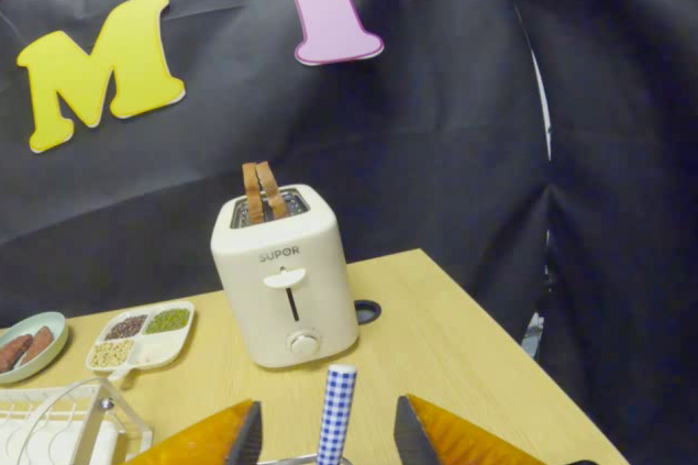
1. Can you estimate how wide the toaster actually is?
12.3 centimeters
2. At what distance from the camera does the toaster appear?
32.4 centimeters
